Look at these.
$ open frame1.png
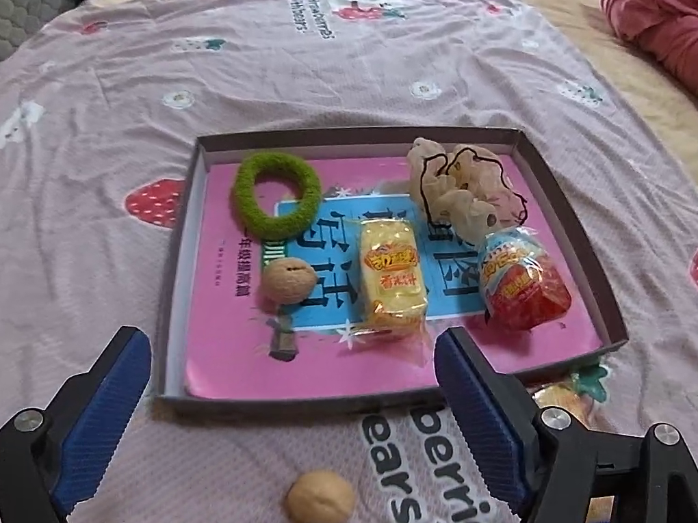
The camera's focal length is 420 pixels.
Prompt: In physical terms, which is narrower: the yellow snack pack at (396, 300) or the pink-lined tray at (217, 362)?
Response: the yellow snack pack

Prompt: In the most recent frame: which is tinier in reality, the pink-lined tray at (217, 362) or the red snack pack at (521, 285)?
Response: the red snack pack

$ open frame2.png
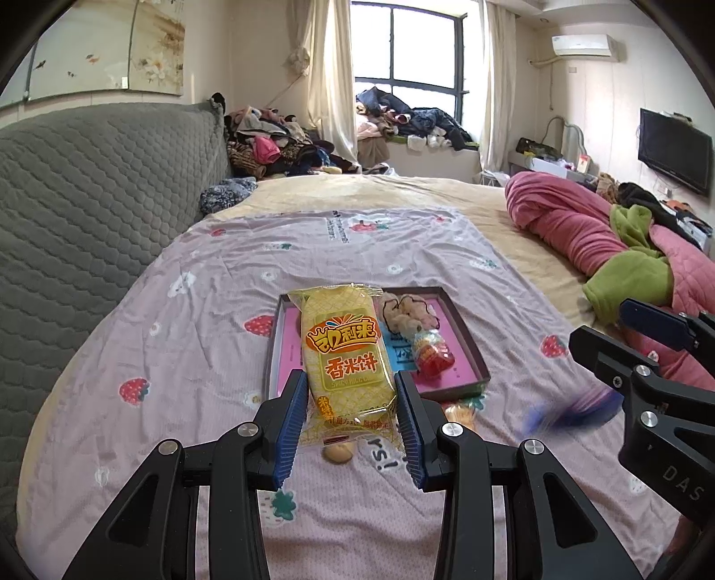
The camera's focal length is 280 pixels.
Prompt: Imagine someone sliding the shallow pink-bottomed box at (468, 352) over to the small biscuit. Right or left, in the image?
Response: left

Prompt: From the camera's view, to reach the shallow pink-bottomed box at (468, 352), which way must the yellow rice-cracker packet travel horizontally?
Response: right

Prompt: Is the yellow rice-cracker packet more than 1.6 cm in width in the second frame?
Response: yes

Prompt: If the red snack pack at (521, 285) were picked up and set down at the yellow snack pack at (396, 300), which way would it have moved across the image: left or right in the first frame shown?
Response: left

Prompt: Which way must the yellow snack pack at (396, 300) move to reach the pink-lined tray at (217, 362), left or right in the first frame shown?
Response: left

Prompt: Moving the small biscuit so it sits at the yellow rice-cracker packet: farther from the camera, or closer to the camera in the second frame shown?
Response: closer

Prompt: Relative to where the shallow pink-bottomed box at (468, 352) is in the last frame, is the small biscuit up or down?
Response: down

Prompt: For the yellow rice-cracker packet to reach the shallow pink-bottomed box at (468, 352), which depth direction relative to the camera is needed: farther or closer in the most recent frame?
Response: farther

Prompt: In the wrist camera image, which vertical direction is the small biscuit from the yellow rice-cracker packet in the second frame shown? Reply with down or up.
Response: down

